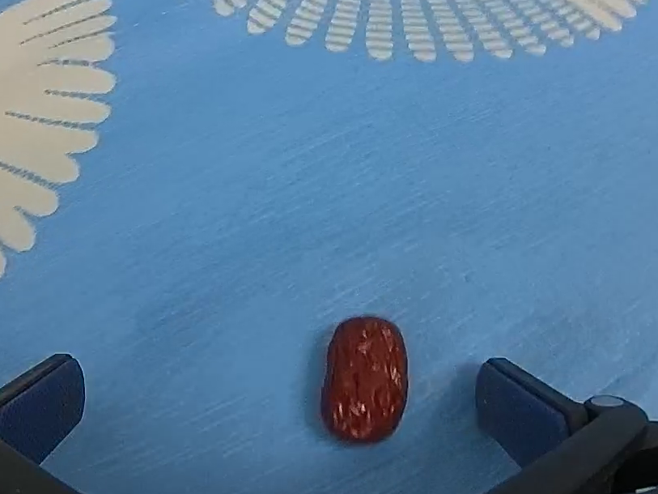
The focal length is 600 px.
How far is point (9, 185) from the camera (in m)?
0.202
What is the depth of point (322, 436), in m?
0.145
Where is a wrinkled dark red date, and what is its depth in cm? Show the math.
Position in the image: (366, 389)
Edges: (358, 442), (374, 318)
Apparent size = √((374 − 358)² + (442 − 318)²) = 125 px
True size ≈ 3.1 cm
Depth = focal length × true size ÷ apparent size = 600 × 3.1 ÷ 125 = 14.9 cm
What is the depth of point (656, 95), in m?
0.194
